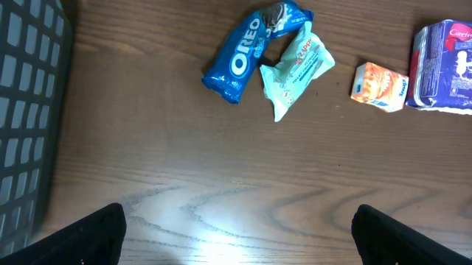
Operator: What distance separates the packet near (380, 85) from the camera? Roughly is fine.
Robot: Its depth is about 0.34 metres.
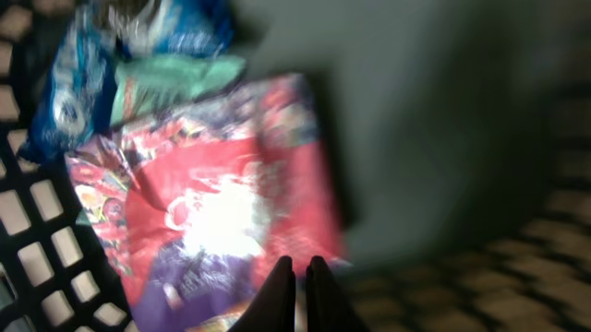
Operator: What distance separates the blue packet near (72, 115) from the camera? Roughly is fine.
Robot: Its depth is about 0.19 metres.
